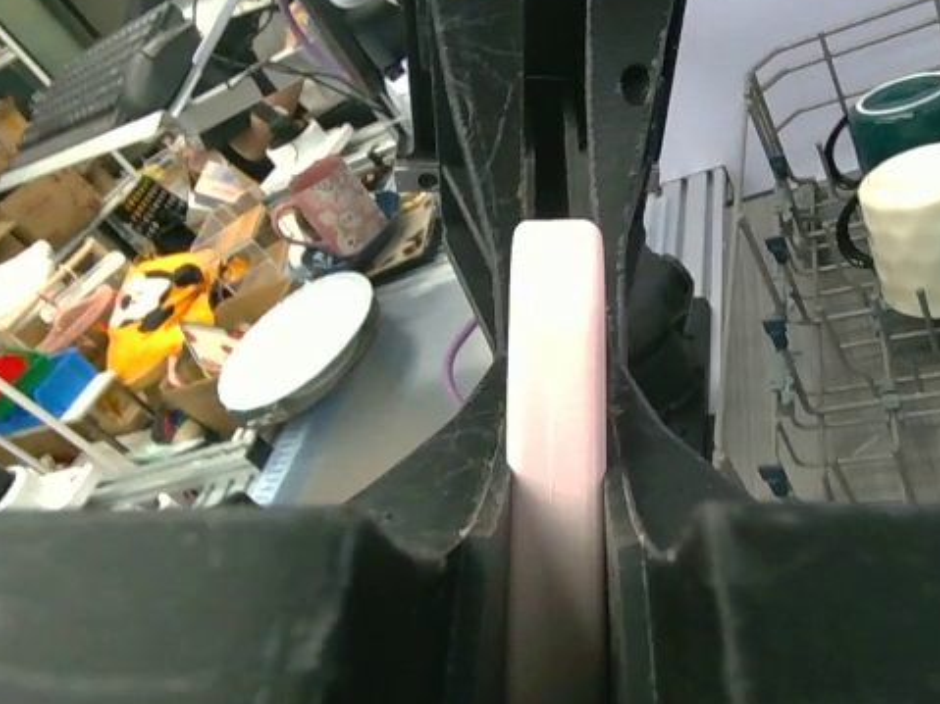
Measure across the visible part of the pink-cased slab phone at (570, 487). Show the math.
Physical span ≈ 1.0 cm
Edge pixels: (513, 487), (601, 487)
Apparent span = 601 - 513 = 88 px
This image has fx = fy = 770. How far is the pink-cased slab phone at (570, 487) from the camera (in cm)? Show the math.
Distance from the camera = focal length * physical span / apparent span = 770 * 1.0 / 88 = 8.8 cm
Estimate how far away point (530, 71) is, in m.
0.186
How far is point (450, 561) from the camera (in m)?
0.055
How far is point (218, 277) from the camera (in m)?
2.638
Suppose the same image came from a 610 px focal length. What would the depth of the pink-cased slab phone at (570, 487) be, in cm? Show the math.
Distance from the camera = focal length * physical span / apparent span = 610 * 1.0 / 88 = 6.9 cm
